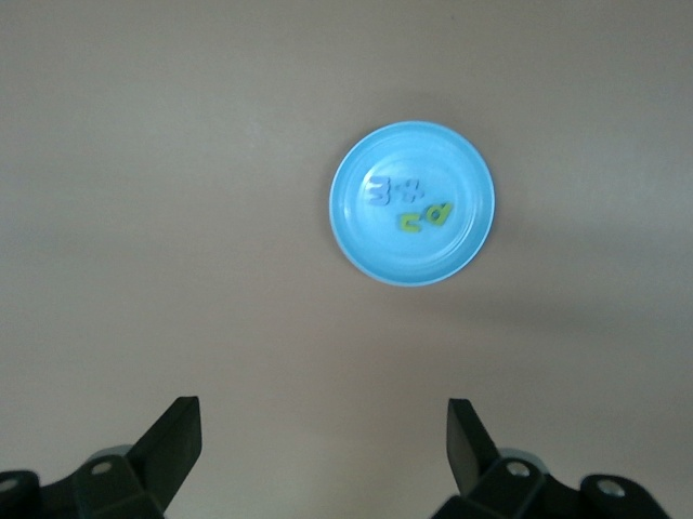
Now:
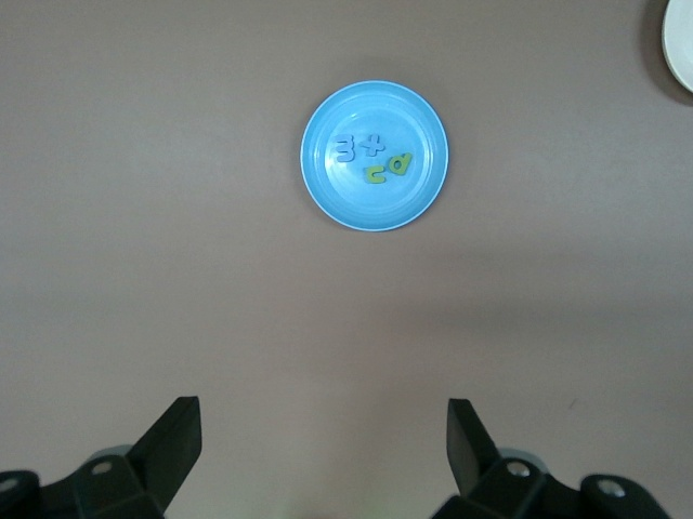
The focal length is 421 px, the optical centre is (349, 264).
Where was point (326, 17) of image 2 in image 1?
[375, 44]
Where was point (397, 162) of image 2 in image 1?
[436, 212]
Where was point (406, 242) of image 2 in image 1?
[434, 298]
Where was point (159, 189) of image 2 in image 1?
[177, 211]
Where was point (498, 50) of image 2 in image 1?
[566, 99]
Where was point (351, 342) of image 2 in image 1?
[362, 393]
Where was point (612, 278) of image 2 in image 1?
[659, 364]
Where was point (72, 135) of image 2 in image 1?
[91, 144]
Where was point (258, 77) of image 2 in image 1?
[293, 102]
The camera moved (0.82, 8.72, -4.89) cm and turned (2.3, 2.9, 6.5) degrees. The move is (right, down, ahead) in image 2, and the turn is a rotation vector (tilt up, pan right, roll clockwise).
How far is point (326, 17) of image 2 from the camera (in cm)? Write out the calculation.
In image 1: (375, 44)
Lens distortion: small
Corrected for the turn = (375, 44) rotated by (-2.3, -2.9, -6.5) degrees = (330, 65)
Parallax in y = 65 − 17 = 48 px
Pixels from centre = 65 − 264 = -199 px
Depth = (focal length × move down − pixels from centre × move ahead) / parallax = (421 × 8.72 − (-199) × (-4.89)) / 48 = (3671.12 − 973.11) / 48 = 2698.01 / 48 = 56.2 cm
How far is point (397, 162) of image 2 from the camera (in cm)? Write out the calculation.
In image 1: (436, 212)
Lens distortion: small
Corrected for the turn = (436, 212) rotated by (-2.3, -2.9, -6.5) degrees = (408, 221)
Parallax in y = 221 − 162 = 59 px
Pixels from centre = 221 − 264 = -43 px
Depth = (focal length × move down − pixels from centre × move ahead) / parallax = (421 × 8.72 − (-43) × (-4.89)) / 59 = (3671.12 − 210.27) / 59 = 3460.85 / 59 = 58.7 cm
